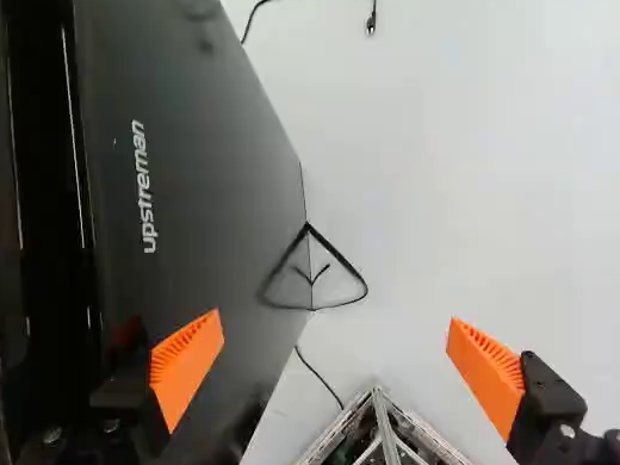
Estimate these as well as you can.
camera to the surface at (x=290, y=43) distance pls Answer: about 96.0 centimetres
camera to the surface at (x=112, y=441) distance pls Answer: about 9.8 centimetres
camera to the surface at (x=452, y=285) distance pls Answer: about 85.8 centimetres
camera to the surface at (x=287, y=107) distance pls Answer: about 95.1 centimetres
camera to the surface at (x=488, y=70) distance pls Answer: about 88.3 centimetres
